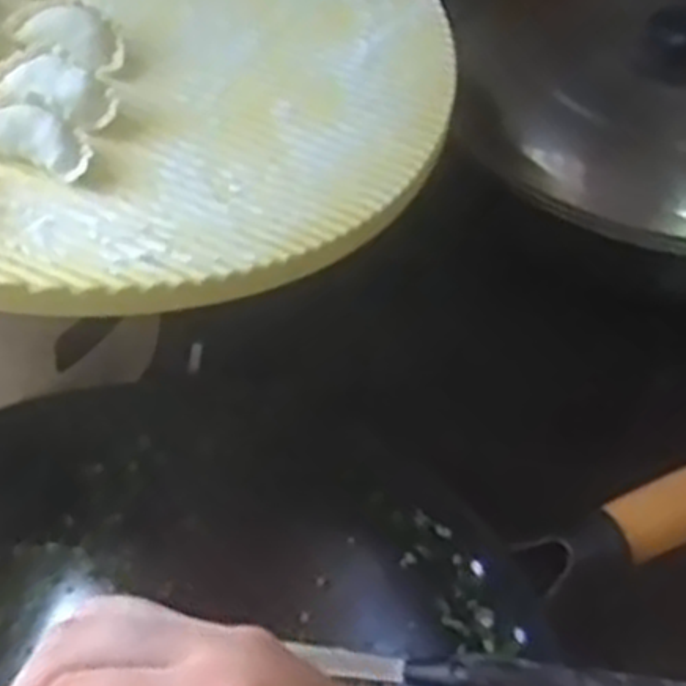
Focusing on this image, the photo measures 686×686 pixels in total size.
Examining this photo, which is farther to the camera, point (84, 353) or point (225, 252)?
point (84, 353)

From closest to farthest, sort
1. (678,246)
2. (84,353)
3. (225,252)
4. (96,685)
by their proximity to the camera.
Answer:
(96,685), (225,252), (84,353), (678,246)

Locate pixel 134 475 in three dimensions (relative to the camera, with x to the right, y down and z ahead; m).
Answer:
(-0.109, 0.069, 0.638)

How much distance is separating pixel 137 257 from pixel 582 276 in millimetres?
370

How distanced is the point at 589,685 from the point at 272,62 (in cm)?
33.8

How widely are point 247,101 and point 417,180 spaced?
0.322 feet

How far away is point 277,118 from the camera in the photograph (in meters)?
0.605

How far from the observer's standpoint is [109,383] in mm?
623

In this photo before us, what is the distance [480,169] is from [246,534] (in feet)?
0.919

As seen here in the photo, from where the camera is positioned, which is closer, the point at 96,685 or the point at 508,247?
the point at 96,685

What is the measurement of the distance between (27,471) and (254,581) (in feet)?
0.429

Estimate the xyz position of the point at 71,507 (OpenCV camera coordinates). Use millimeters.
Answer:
(-140, 84, 628)

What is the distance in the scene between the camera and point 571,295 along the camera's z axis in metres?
0.800

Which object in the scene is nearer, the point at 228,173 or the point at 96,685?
the point at 96,685

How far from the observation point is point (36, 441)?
61.8 centimetres

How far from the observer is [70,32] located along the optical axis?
59.6cm

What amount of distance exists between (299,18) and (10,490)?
0.975ft

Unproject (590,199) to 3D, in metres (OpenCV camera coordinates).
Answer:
(0.154, -0.090, 0.764)

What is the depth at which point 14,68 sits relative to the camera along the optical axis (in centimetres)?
58.2

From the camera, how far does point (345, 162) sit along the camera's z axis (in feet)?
1.934

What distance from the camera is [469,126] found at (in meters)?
0.782

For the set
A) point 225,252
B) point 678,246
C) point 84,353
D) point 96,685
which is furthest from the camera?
point 678,246

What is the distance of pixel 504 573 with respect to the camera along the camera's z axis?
576 millimetres
